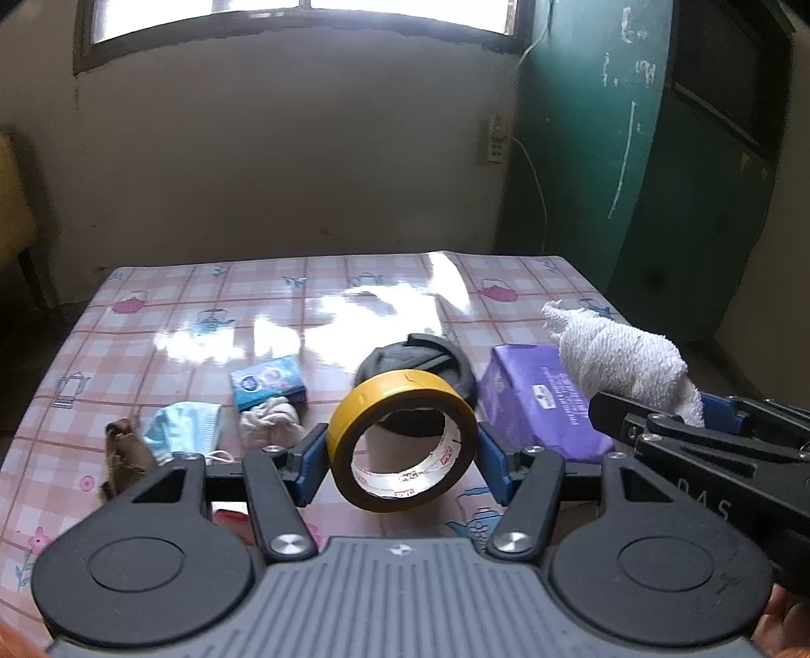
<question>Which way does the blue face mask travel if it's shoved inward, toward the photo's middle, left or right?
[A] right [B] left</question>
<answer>A</answer>
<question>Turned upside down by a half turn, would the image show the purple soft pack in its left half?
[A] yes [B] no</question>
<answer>A</answer>
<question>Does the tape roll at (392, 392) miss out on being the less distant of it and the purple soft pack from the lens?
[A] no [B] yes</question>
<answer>A</answer>
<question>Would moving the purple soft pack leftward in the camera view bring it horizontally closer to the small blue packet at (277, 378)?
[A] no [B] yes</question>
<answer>B</answer>
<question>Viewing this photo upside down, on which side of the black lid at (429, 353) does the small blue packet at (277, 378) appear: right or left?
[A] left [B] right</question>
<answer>B</answer>
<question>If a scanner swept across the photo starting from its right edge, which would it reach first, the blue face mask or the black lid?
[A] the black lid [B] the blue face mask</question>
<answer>A</answer>
